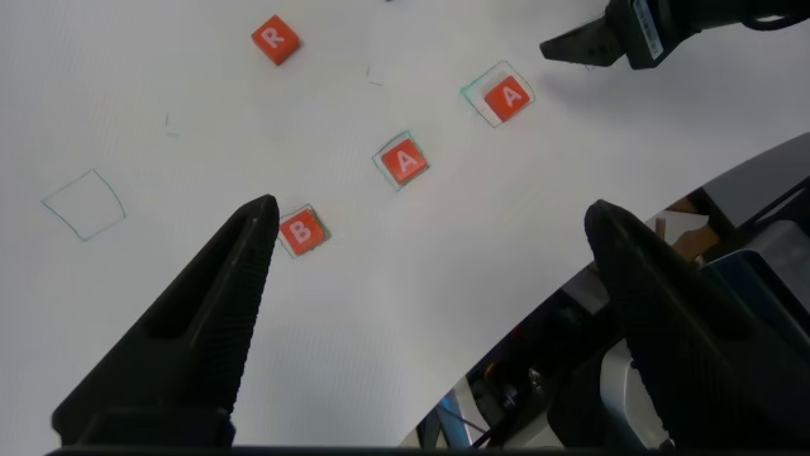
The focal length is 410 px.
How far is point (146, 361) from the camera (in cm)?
7.4
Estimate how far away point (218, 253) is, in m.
0.10
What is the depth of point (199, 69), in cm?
36.4
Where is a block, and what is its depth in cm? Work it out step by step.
Location: (276, 39)
Endpoints: (263, 25), (290, 53)
Apparent size = √((290 − 263)² + (53 − 25)²) = 39 px
True size ≈ 3.3 cm
Distance from the camera = focal length × true size / apparent size = 410 × 3.3 / 39 = 34.7 cm
